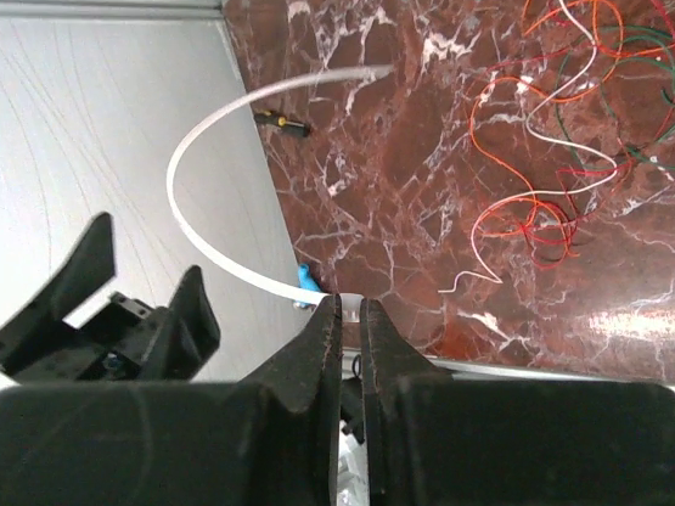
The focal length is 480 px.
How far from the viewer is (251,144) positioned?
97.4 centimetres

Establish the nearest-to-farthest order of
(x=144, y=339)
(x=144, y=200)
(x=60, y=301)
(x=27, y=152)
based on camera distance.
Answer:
(x=60, y=301) → (x=144, y=339) → (x=27, y=152) → (x=144, y=200)

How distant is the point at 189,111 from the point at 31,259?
1.253 ft

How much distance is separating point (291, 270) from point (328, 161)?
0.290 m

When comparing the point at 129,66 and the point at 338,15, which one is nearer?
the point at 338,15

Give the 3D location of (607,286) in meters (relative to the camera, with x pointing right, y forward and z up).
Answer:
(0.273, 0.469, -0.034)

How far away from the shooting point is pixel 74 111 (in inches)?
32.40

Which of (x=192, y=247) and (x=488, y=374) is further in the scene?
(x=192, y=247)

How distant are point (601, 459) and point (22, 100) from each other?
0.955 metres

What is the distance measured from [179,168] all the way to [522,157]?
25.37 inches

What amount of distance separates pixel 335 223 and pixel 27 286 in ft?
1.639

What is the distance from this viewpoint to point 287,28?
779 millimetres

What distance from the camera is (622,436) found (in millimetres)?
31

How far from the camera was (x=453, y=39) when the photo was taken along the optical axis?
535 mm

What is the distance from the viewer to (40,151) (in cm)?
79.2

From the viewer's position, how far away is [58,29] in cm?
81.9

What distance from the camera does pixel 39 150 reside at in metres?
0.791

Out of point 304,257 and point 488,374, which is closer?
point 488,374

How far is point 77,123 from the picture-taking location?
0.824 meters

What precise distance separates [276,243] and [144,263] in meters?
0.256

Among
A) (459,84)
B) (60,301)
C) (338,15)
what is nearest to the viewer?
(60,301)

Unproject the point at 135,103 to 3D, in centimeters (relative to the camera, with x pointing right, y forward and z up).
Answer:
(-36.8, 87.8, 27.2)

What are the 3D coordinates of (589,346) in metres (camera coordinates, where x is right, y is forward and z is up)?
(0.272, 0.502, -0.100)
